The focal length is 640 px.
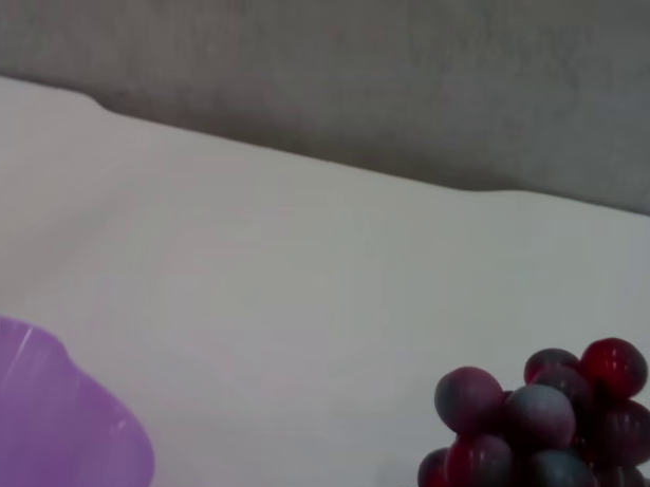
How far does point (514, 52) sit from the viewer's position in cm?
44.7

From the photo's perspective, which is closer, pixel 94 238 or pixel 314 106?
pixel 94 238

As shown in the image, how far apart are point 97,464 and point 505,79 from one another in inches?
14.59

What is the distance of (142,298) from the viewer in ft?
1.16

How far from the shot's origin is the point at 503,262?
404 mm

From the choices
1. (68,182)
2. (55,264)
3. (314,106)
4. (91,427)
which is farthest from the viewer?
(314,106)

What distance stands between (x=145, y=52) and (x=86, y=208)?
0.20 m

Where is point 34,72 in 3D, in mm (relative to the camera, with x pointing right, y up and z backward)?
(-283, 167, -635)

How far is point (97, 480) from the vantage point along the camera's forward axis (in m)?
0.21

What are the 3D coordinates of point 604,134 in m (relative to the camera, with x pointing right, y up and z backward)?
(0.197, 0.077, -0.453)

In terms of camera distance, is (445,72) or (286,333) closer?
(286,333)

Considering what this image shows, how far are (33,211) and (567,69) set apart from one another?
36.8 cm

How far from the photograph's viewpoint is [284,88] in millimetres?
532

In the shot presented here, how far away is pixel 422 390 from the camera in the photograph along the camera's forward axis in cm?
30.7

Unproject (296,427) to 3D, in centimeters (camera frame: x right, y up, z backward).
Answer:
(-1.3, -8.1, -28.4)

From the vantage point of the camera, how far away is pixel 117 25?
56.6 cm

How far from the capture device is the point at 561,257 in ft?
1.36

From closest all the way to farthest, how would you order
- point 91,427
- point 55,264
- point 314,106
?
point 91,427
point 55,264
point 314,106

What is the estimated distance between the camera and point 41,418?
9.24 inches

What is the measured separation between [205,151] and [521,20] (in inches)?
9.97

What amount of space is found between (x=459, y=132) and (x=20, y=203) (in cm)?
31.6

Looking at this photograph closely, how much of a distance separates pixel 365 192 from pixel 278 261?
0.366ft

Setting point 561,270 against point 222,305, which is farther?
point 561,270
